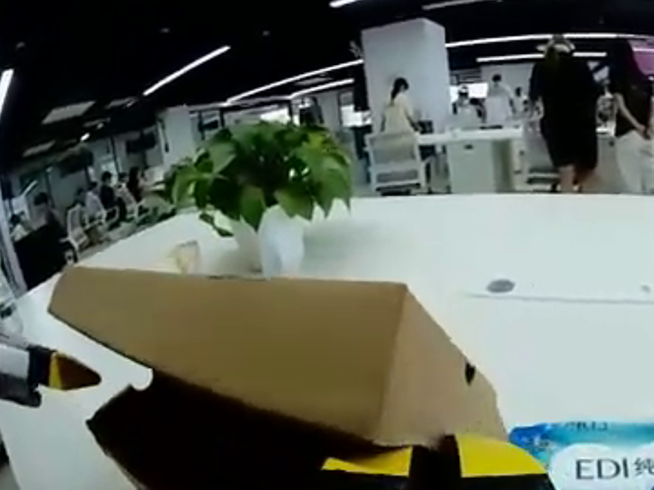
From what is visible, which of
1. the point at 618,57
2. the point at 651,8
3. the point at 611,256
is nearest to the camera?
the point at 611,256

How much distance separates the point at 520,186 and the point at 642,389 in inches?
123.72

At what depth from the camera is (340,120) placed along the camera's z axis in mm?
5741

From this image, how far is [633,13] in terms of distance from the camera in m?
3.64

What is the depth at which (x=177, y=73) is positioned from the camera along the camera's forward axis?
5083mm

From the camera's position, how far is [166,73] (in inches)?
200.43

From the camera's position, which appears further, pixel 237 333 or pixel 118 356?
pixel 118 356

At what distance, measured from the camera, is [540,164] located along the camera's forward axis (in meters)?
2.68

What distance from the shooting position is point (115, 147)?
5.33 metres

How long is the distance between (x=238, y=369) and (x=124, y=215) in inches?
227.55

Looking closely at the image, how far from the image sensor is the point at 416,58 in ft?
16.49

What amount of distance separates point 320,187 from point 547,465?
616 millimetres

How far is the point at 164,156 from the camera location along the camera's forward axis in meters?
5.90

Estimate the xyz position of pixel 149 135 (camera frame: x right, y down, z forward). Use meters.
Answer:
(-3.026, -1.754, 5.717)

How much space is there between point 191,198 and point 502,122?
505.8 cm

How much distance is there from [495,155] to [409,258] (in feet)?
8.73

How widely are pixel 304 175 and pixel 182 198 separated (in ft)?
0.78

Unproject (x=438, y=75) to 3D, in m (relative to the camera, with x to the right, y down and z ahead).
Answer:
(1.535, -2.553, 5.150)

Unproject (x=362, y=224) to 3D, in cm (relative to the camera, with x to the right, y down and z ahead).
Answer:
(8.9, -5.2, 96.5)

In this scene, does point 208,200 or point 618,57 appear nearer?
point 208,200

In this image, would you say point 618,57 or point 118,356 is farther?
point 618,57

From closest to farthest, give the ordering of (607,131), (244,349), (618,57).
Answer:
(244,349) → (618,57) → (607,131)

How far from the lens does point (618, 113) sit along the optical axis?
1997mm
